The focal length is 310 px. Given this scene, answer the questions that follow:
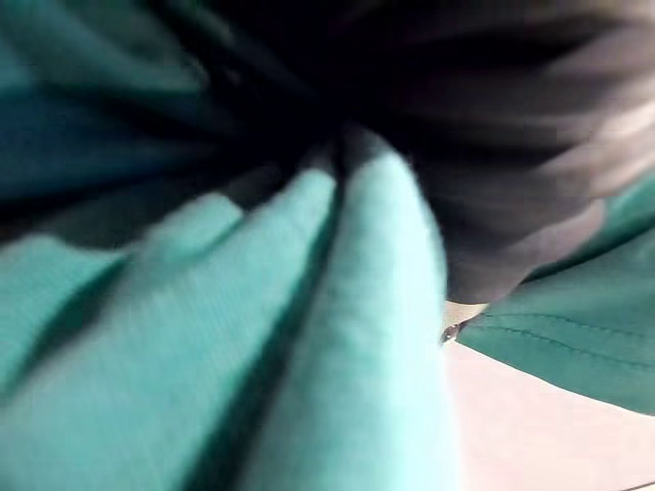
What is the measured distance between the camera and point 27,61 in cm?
5.4

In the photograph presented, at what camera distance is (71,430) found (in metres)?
0.033

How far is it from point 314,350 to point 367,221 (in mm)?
23

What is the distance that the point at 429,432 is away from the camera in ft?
0.129

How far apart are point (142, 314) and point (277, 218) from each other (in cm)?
2.7

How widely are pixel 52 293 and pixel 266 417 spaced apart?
0.035 meters

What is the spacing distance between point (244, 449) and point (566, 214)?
0.075 m

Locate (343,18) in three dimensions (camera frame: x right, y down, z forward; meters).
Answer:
(0.001, -0.040, 0.053)

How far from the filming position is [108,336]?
38 millimetres

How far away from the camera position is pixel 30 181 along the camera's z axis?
0.058 metres

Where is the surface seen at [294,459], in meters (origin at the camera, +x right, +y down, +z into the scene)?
(-0.005, 0.023, 0.034)

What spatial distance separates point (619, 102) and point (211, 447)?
78 mm

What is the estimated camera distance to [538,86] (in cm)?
4.7

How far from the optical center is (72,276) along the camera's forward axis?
0.045m

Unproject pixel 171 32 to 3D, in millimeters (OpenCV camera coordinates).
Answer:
(-30, -41, 57)

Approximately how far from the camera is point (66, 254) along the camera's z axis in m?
0.046

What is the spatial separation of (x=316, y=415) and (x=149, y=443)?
1.9 centimetres

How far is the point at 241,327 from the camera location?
4.2cm
